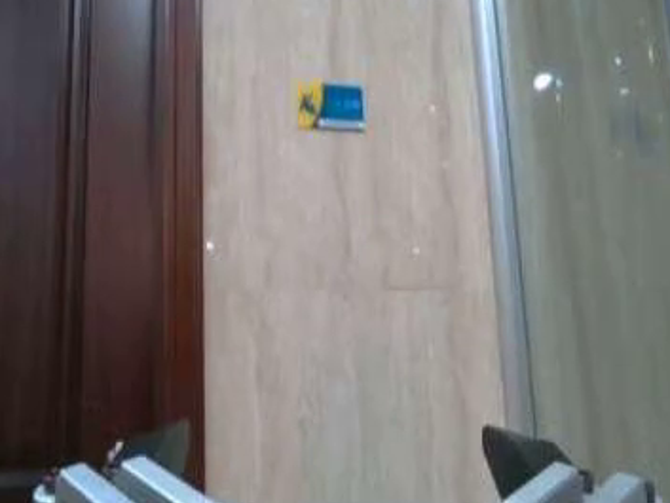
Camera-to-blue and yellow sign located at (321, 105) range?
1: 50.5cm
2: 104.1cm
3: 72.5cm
2: 104.1cm

